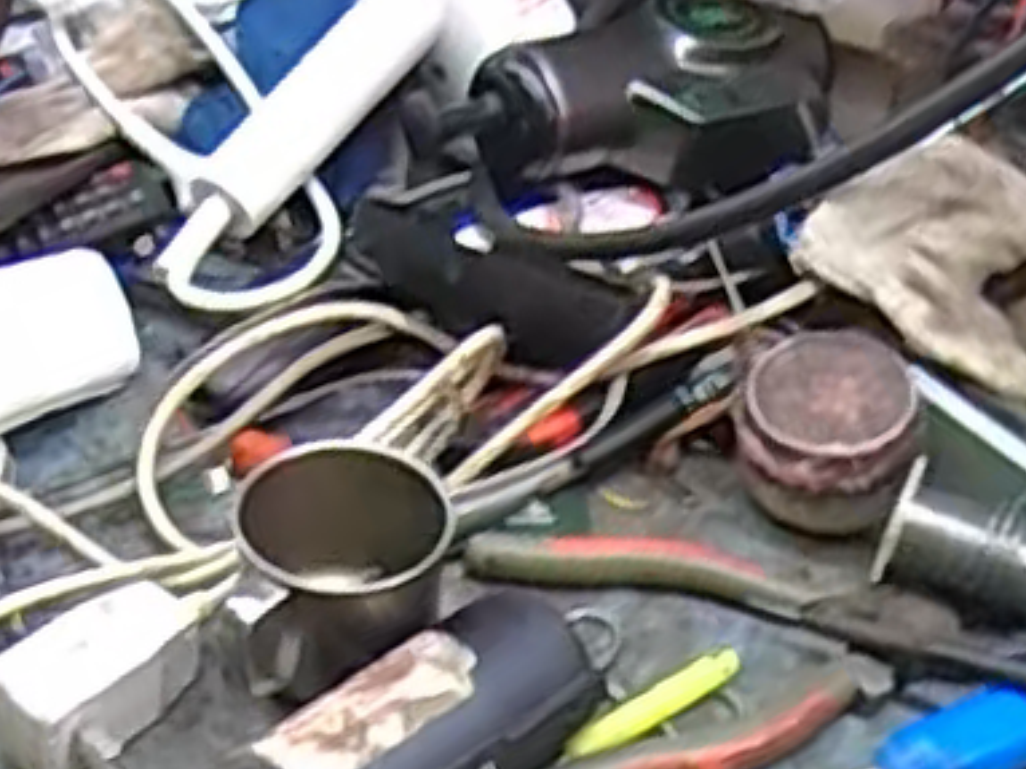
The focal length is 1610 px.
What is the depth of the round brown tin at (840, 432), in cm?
57.4
